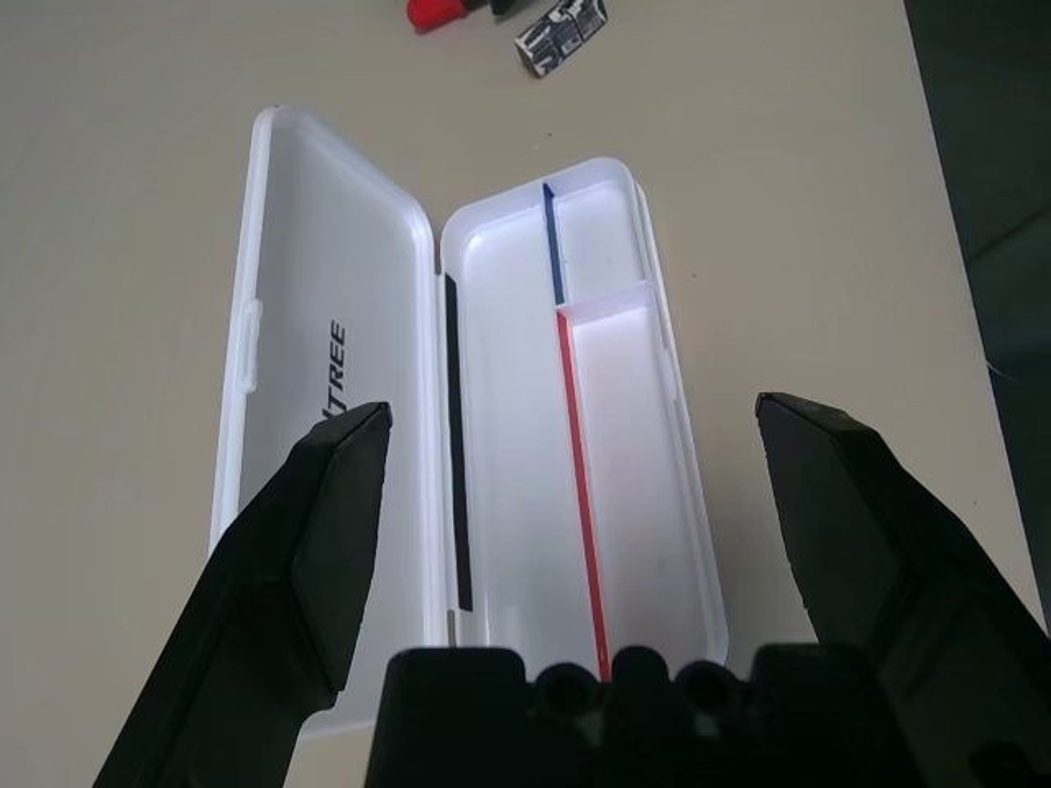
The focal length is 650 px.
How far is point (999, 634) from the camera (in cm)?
6.5
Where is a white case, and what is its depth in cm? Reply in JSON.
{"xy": [337, 245], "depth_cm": 23.3}
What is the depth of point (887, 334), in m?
0.207
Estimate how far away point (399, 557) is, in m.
0.216
